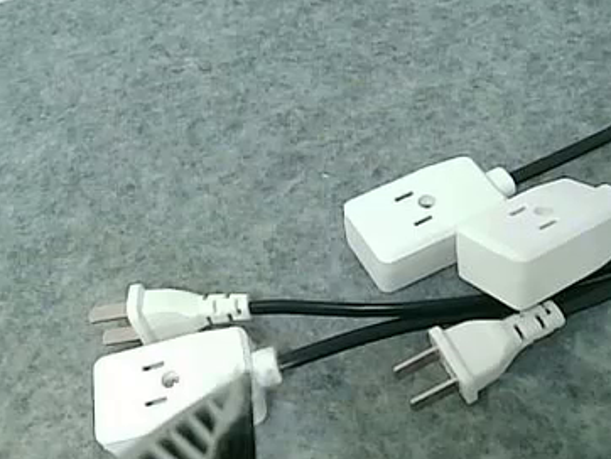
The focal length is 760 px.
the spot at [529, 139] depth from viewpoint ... 0.27 meters
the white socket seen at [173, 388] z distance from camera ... 0.22 meters
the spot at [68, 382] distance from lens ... 0.25 meters
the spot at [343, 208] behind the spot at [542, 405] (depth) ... 0.06 meters
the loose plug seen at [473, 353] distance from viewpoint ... 0.22 meters
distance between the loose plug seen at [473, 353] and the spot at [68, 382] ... 0.13 meters
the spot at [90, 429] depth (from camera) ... 0.24 meters
